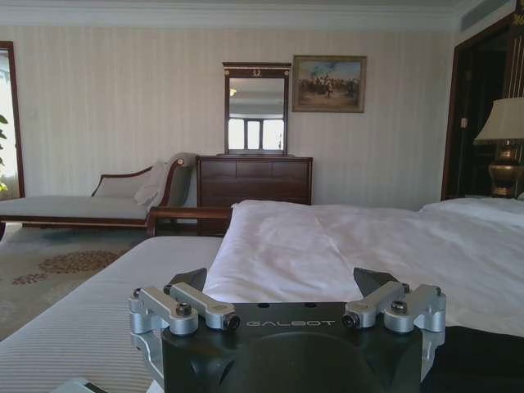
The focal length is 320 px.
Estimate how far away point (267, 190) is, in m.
3.243
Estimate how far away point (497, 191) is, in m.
2.445
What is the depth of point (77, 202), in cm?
316.4
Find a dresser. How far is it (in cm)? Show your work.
Position in the image: (228, 179)
Edge pixels: (197, 180), (311, 180)
Size in the image = 311 - 197 = 114 px
Actual size ~ 113.7 cm
Distance from the camera = focal length * actual size / size in the image = 320 * 113.7 / 114 = 319.2 cm
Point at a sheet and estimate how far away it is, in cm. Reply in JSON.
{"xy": [284, 251], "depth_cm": 85.0}
